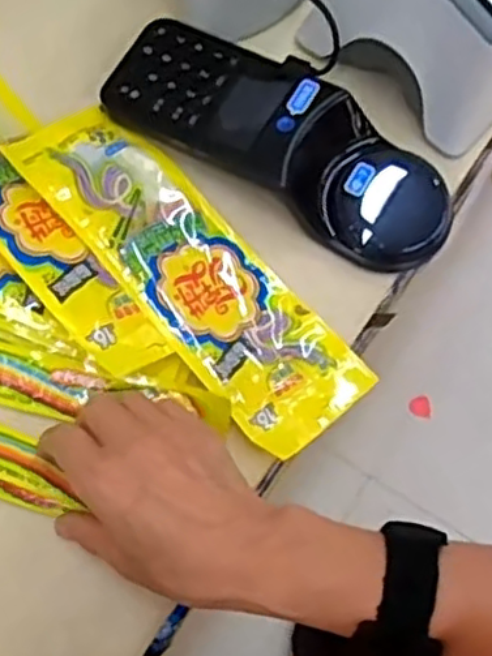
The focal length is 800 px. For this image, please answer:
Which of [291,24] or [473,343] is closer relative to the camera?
[291,24]

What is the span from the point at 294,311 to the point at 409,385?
949 millimetres

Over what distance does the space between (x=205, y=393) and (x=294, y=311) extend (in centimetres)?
7.9

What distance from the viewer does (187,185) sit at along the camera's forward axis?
500mm

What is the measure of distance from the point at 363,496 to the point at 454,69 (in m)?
0.917

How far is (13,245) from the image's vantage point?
44.1cm

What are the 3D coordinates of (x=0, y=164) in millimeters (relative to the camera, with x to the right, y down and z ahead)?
(-141, -92, 467)

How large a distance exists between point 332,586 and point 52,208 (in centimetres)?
26.1

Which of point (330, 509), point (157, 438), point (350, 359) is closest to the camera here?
point (157, 438)

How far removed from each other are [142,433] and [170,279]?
0.365ft

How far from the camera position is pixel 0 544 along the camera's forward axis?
1.420 ft

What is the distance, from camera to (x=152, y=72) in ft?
1.674

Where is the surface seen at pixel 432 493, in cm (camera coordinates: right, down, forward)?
(30.8, 27.9, 134.7)

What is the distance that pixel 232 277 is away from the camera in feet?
1.590

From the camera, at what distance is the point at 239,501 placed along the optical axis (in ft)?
1.182

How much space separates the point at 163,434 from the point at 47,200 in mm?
161

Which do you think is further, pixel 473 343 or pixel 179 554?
pixel 473 343

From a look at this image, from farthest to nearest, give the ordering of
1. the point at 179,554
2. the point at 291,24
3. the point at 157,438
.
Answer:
the point at 291,24 > the point at 157,438 > the point at 179,554

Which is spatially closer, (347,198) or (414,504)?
(347,198)

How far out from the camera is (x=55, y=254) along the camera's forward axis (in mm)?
446

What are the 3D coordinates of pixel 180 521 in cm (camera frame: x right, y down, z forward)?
(-2.9, 8.6, 34.9)

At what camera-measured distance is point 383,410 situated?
1.348 meters

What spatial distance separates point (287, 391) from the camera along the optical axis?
1.515 ft
